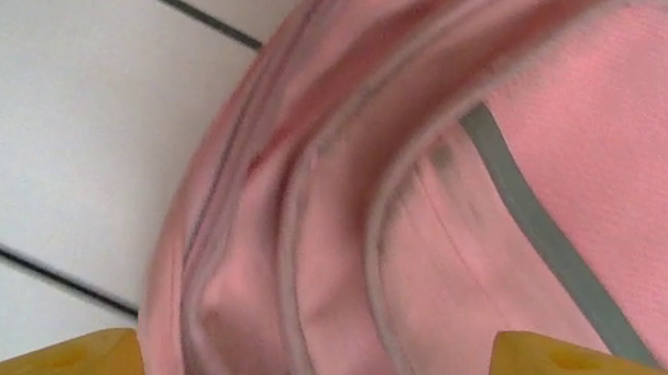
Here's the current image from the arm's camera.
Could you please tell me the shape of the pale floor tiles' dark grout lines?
The dark grout lines look straight.
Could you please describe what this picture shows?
A pink fabric item, which looks like a bag, with curved seams and a grey strip lies on a pale tiled floor, with yellow gripper fingertips at the bottom corners.
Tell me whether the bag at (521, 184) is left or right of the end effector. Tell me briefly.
From the hand's current position, the bag at (521, 184) is to the right.
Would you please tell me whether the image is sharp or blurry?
The image is somewhat blurry, with soft detail across the fabric.
